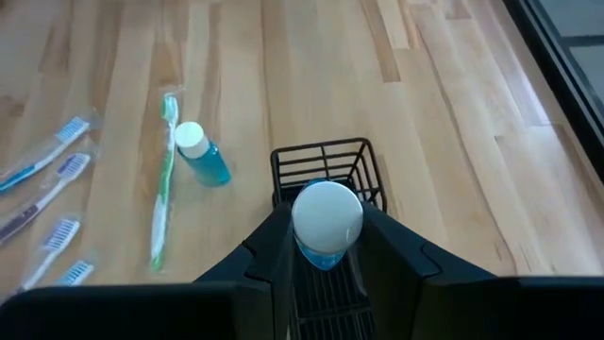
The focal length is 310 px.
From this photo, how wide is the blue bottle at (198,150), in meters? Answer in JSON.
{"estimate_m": 0.027}
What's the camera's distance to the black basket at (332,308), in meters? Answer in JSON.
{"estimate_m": 0.261}
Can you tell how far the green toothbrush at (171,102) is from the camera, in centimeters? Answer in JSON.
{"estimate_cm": 34.0}
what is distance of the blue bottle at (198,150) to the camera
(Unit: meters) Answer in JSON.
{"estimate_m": 0.244}
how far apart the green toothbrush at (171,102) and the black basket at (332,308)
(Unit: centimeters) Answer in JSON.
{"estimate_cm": 26.8}
